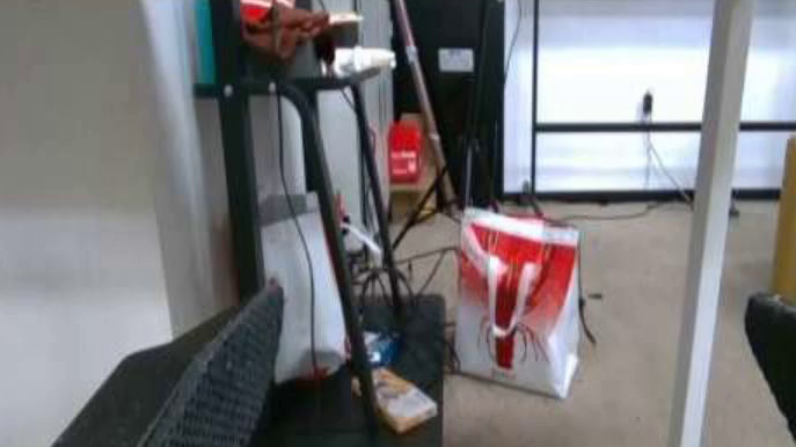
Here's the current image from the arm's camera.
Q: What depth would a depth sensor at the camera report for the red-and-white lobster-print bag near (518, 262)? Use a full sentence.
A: The camera sees the red-and-white lobster-print bag near (518, 262) at a depth of 51.4 inches.
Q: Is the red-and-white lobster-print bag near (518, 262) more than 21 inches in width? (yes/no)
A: No.
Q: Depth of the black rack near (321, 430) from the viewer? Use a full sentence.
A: The z-distance from the camera to the black rack near (321, 430) is 42.7 inches.
